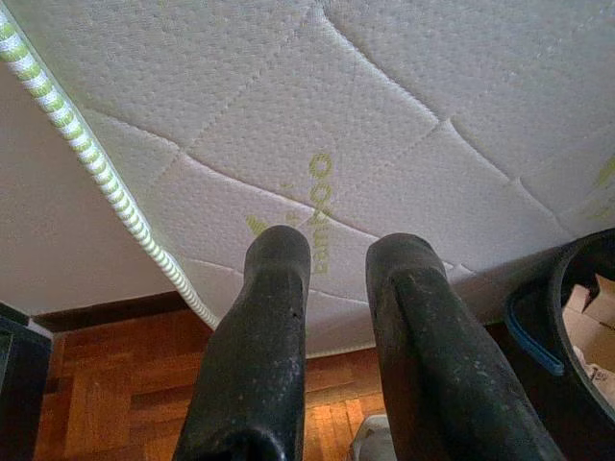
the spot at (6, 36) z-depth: 0.14 metres
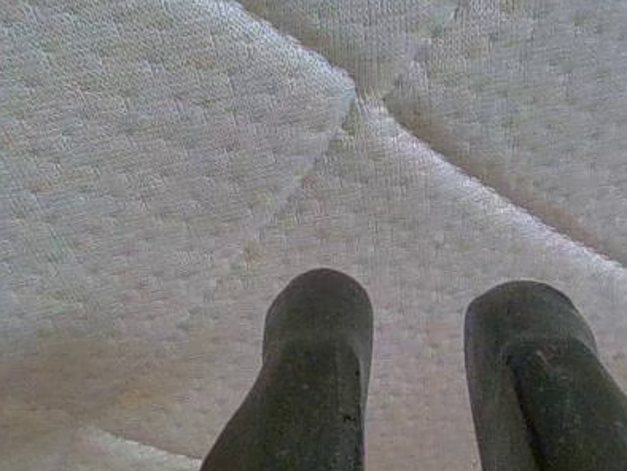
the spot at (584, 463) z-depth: 0.06 metres
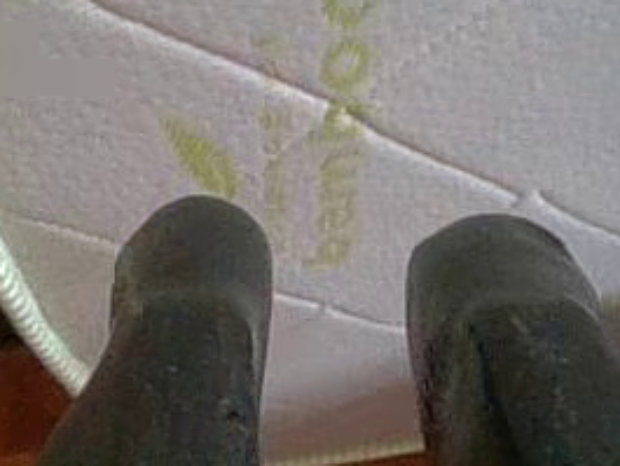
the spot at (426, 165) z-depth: 0.33 metres
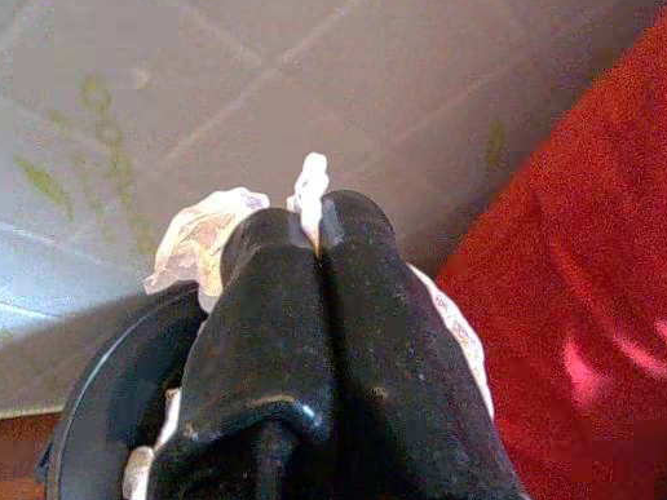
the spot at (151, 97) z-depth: 0.28 metres
